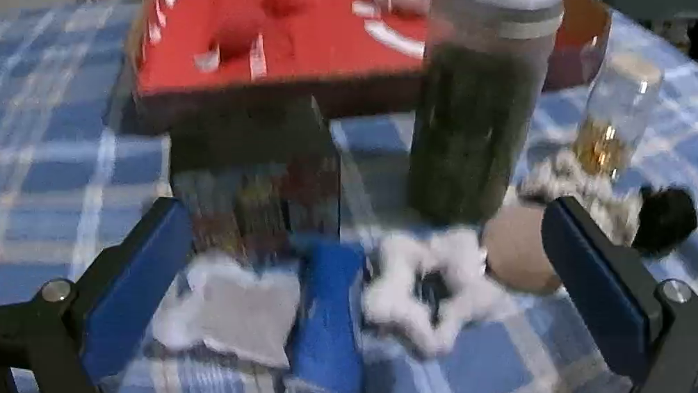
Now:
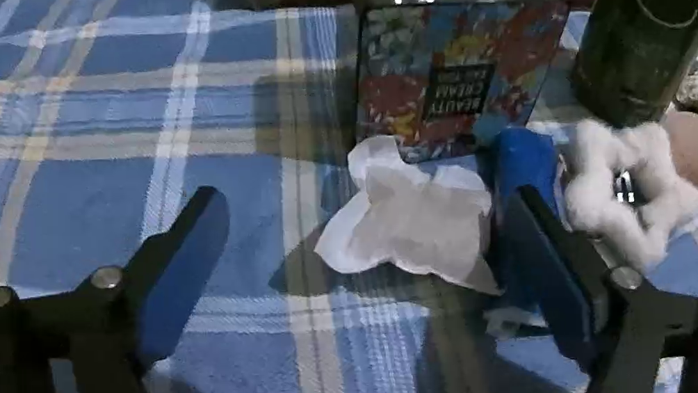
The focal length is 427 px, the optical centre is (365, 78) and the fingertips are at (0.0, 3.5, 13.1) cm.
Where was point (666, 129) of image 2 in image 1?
[481, 230]
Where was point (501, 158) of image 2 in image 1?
[310, 264]
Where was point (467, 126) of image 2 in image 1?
[284, 240]
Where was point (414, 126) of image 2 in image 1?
[238, 244]
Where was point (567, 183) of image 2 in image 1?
[367, 285]
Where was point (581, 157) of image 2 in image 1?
[383, 263]
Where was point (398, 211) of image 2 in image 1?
[212, 308]
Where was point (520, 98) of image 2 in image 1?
[323, 218]
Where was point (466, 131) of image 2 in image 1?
[285, 244]
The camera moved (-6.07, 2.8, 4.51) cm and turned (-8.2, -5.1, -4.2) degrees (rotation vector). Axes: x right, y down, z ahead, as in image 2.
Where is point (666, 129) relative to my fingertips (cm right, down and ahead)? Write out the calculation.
In image 1: (481, 230)
Lens distortion: too large to triangulate
Depth ≈ 16.0 cm
Right of the camera ≈ 13.8 cm
Down from the camera ≈ 2.3 cm
From the fingertips = (right, down, depth) - fingertips = (13.8, 2.3, 16.0) - (0.0, 3.5, 13.1) = (13.8, -1.2, 2.9) cm
Between the fingers? no
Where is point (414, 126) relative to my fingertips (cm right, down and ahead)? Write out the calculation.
In image 1: (238, 244)
Lens distortion: too large to triangulate
Depth ≈ 14.0 cm
Right of the camera = (x - centre x) × depth / focal length = (414 - 365) × 14.0 / 427 = 1.6 cm
Down from the camera = (y - centre y) × depth / focal length = (126 - 78) × 14.0 / 427 = 1.6 cm
From the fingertips = (right, down, depth) - fingertips = (1.6, 1.6, 14.0) - (0.0, 3.5, 13.1) = (1.6, -1.9, 0.9) cm
Between the fingers? maybe
